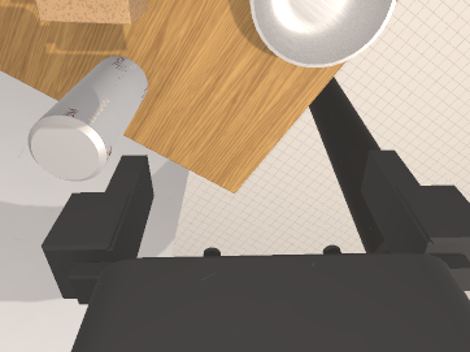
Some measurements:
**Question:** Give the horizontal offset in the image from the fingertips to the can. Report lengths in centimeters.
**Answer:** left 10.6

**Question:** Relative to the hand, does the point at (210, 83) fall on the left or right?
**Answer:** left

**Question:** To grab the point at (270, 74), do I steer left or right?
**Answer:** right

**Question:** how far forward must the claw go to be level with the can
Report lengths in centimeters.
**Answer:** 8.2

